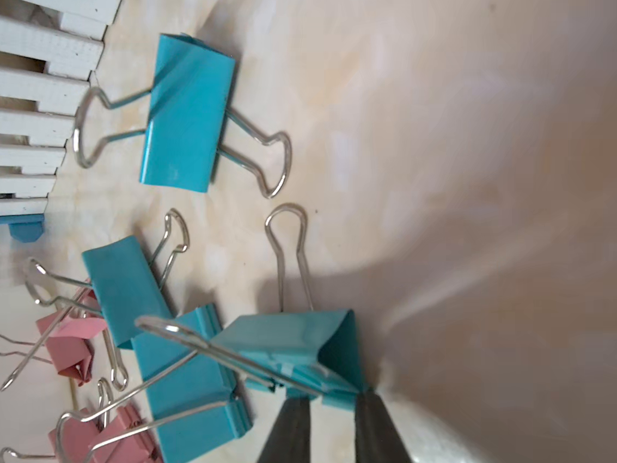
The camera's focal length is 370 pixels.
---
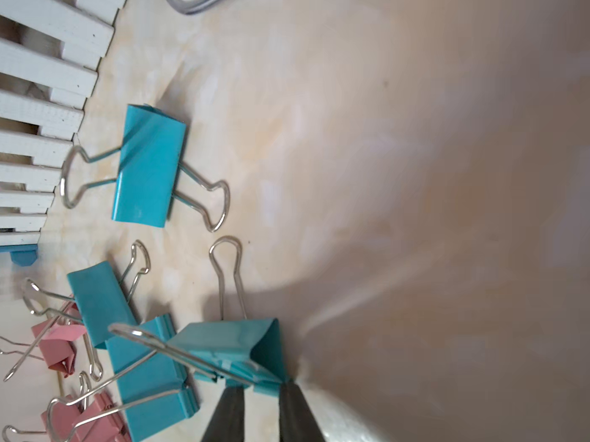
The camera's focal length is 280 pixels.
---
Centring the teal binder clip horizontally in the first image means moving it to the right.
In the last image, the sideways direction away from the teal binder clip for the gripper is right.
